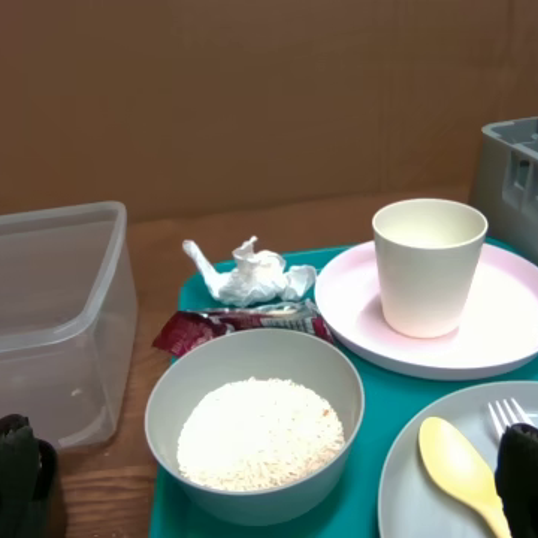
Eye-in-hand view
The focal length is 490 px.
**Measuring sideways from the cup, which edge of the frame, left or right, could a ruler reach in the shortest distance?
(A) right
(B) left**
(A) right

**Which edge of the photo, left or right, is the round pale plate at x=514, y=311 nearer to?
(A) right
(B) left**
(A) right

